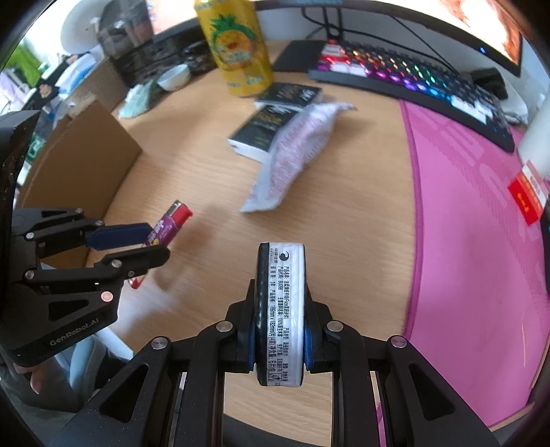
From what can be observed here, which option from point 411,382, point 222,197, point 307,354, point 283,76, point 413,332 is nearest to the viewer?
point 411,382

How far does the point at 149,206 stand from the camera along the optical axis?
192 mm

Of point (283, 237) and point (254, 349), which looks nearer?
point (254, 349)

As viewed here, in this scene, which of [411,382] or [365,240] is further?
[365,240]

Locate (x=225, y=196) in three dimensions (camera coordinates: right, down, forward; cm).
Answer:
(-4.0, -3.0, 17.4)

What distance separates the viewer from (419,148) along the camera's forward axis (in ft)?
0.486

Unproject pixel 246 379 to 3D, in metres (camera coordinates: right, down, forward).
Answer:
(-0.017, 0.097, 0.116)

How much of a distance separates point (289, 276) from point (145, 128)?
32.9cm

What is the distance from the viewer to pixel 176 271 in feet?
0.516

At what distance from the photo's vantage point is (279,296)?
8.5 centimetres

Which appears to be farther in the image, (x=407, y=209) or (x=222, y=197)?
(x=222, y=197)

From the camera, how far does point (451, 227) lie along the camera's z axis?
0.119 metres

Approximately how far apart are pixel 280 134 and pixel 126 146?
0.197 meters

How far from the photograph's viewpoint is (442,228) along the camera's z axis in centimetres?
12.2

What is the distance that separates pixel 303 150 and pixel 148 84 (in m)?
0.365

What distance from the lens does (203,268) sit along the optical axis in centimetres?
15.4

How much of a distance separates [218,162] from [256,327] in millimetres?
159

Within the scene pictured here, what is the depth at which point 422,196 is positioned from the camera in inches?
5.26

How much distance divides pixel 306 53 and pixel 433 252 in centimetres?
33.6

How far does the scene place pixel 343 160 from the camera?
16.2 cm

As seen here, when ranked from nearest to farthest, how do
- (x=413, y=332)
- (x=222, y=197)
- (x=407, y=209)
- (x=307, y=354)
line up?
1. (x=307, y=354)
2. (x=413, y=332)
3. (x=407, y=209)
4. (x=222, y=197)

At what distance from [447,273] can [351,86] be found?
223 millimetres

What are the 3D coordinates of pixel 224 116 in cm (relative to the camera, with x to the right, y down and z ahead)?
(-5.8, -13.9, 22.3)
